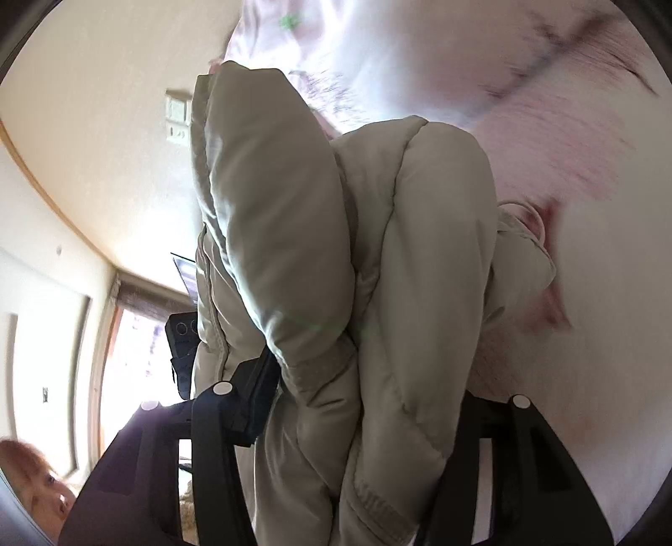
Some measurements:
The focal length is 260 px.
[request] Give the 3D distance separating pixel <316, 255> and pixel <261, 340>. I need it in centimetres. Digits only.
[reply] 7.1
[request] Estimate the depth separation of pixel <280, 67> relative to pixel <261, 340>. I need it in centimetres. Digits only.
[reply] 14.2
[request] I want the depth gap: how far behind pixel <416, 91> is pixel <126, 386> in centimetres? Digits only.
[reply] 206.2
